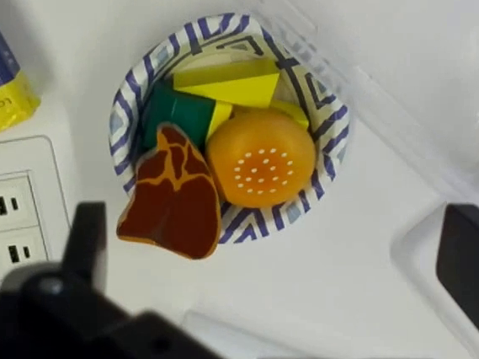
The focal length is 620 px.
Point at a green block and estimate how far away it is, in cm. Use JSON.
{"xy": [171, 106], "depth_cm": 37.7}
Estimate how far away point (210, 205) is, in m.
0.385
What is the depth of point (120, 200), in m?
0.429
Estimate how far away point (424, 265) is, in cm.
46.5
